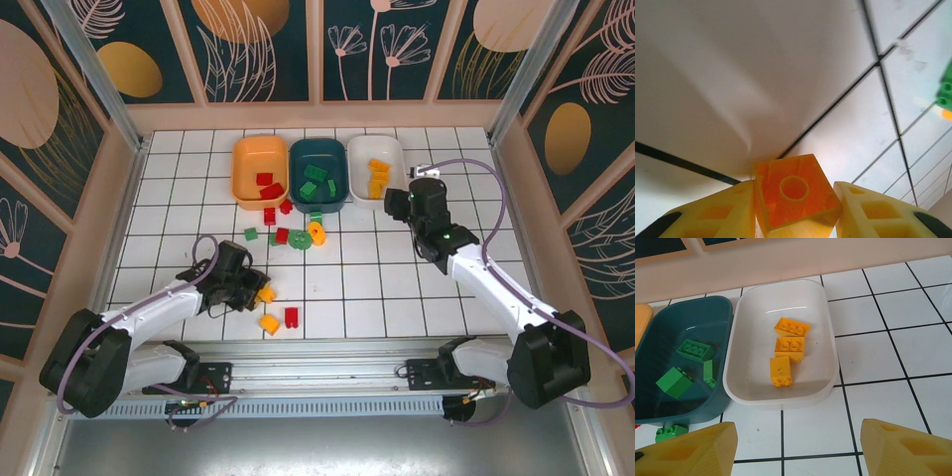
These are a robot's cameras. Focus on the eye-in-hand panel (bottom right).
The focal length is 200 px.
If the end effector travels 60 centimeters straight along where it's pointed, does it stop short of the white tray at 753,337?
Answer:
No
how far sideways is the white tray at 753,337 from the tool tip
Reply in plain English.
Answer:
Roughly 8.1 centimeters to the left for the white tray at 753,337.
